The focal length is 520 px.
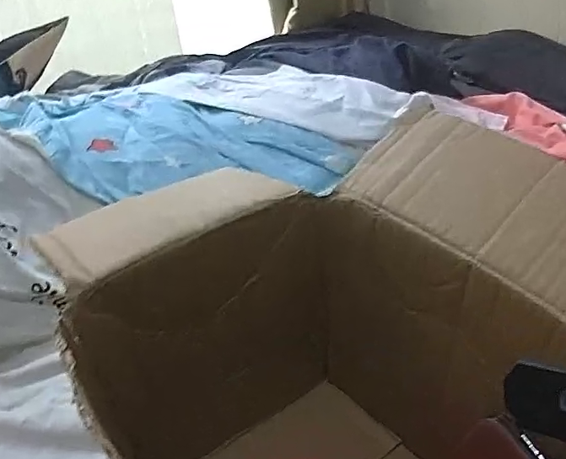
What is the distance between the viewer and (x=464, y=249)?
0.225 meters

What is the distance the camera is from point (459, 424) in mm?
254

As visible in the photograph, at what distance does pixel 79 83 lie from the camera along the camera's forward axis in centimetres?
95.0

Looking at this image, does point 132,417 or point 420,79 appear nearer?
point 132,417

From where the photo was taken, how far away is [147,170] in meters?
0.591

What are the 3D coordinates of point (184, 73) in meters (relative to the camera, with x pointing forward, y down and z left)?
(0.795, -0.254, 0.153)

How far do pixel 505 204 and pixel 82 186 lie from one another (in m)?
0.460

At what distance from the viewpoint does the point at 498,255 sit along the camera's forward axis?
21.5cm

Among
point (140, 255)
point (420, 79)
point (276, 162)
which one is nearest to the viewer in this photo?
point (140, 255)

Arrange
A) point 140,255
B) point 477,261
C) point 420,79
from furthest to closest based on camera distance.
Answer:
point 420,79
point 140,255
point 477,261

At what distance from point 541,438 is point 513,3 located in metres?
1.294

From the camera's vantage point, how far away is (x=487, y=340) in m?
0.222

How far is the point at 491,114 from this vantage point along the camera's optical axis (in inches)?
28.88

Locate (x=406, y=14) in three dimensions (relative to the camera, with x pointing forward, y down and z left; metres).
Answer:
(1.487, -0.685, -0.363)

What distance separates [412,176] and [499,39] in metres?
0.951

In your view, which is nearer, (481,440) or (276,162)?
(481,440)

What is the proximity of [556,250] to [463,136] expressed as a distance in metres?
0.090

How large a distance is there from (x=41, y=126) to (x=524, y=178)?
554mm

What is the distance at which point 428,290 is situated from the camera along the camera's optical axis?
0.814ft

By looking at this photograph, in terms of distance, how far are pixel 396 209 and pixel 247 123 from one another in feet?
1.448

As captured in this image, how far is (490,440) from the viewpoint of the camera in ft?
0.714

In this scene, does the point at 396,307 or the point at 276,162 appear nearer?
the point at 396,307

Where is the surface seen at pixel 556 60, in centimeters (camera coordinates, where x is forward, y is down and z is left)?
(93.3, -38.5, -54.4)
